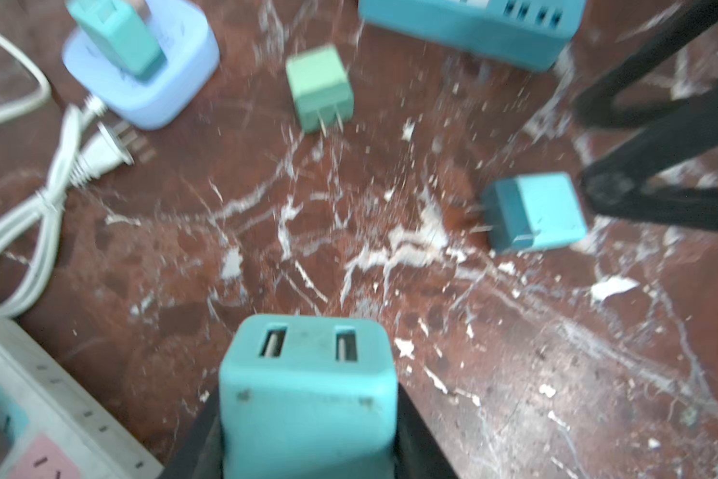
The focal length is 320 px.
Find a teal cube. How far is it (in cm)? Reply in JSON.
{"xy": [317, 78], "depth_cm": 23.3}
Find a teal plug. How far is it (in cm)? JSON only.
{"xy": [112, 23], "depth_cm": 19.7}
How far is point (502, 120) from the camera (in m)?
0.240
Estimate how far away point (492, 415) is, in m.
0.187
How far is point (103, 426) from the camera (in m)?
0.188
